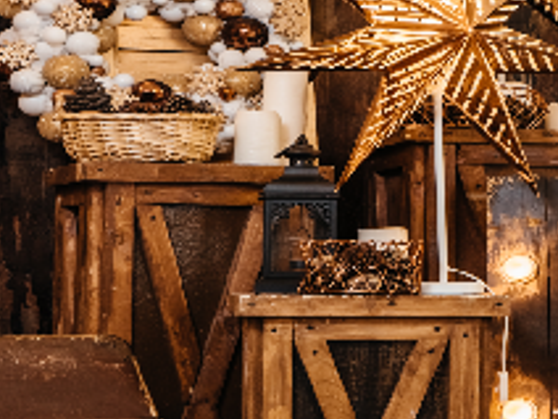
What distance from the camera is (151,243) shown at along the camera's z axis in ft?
12.7

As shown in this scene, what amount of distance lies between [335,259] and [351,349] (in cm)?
20

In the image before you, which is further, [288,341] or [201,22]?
[201,22]

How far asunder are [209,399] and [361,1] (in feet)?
3.36

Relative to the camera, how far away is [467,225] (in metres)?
4.24

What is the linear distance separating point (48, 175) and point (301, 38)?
0.85 m

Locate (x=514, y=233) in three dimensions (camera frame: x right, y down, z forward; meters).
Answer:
(0.55, 0.06, 3.61)

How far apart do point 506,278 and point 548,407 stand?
311mm

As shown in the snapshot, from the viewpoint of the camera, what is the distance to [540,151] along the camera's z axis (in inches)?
165

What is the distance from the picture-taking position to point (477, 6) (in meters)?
3.69

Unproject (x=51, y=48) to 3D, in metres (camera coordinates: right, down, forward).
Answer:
(-0.61, -0.43, 4.17)

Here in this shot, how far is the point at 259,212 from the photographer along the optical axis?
3813 mm

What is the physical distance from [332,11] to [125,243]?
127cm

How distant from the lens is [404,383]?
11.0 feet

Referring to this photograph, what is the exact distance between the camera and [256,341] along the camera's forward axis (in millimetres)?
3352

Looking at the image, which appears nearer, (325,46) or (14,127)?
(325,46)

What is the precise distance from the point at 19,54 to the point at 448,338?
1495mm

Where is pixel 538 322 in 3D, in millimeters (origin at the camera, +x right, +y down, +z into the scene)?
(599, 261, 3584)

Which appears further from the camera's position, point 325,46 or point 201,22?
point 201,22

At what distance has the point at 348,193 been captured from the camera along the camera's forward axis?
4.68m

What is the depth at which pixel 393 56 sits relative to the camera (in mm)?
3667
